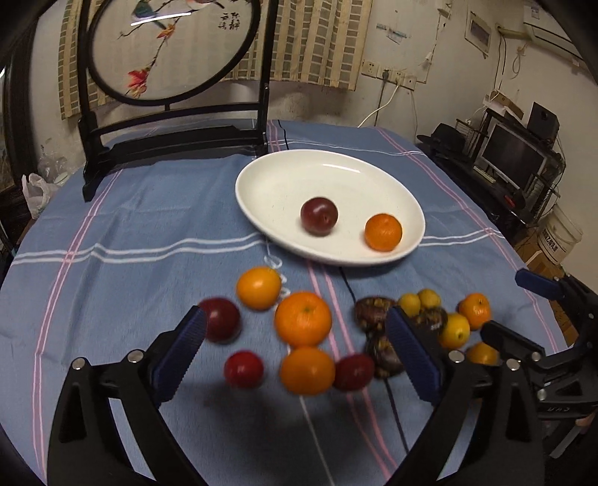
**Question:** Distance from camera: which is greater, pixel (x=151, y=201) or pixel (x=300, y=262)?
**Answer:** Pixel (x=151, y=201).

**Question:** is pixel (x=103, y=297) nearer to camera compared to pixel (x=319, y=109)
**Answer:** Yes.

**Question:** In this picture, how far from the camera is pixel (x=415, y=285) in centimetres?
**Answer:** Approx. 23.5 cm.

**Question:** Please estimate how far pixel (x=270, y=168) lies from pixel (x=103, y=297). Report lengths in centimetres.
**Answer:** Approx. 28.7 cm.

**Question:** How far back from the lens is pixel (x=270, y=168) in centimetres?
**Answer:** Approx. 33.8 cm.

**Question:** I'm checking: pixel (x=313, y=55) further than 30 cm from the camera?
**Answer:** Yes.

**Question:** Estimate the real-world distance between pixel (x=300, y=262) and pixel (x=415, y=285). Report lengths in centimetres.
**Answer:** Approx. 13.5 cm.

